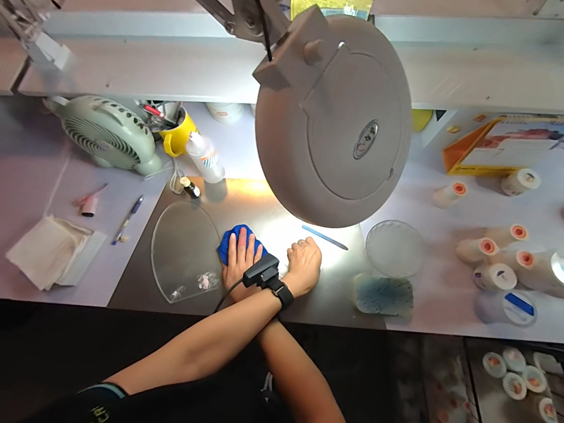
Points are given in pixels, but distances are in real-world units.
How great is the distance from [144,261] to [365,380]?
3.930 feet

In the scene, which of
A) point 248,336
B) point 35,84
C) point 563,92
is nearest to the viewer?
point 248,336

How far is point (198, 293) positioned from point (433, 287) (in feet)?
1.685

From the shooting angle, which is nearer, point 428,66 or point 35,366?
point 428,66

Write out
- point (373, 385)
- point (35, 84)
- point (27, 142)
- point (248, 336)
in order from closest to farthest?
1. point (248, 336)
2. point (35, 84)
3. point (27, 142)
4. point (373, 385)

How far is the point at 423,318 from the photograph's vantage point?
0.509m

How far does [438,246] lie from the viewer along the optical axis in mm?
552

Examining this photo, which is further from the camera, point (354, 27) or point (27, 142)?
point (27, 142)

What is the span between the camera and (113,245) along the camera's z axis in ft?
1.944

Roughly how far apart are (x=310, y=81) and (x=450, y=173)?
0.545 meters

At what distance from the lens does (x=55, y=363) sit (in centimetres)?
123.3

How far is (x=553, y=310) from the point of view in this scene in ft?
1.668

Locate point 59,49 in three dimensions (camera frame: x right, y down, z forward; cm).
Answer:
(-50.8, -37.1, 55.0)

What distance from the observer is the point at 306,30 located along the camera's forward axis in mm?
205

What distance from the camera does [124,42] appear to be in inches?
22.39

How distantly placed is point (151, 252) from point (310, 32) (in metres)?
0.546

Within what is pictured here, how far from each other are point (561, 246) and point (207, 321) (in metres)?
0.791

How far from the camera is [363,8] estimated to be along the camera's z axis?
46.9 centimetres

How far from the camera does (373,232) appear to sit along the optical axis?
53.1 cm

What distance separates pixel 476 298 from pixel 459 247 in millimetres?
109

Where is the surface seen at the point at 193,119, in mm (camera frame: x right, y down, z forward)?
(-227, -237, 622)

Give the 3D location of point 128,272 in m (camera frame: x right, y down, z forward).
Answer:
(-0.356, 0.141, 0.558)

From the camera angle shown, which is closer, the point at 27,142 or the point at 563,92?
the point at 563,92
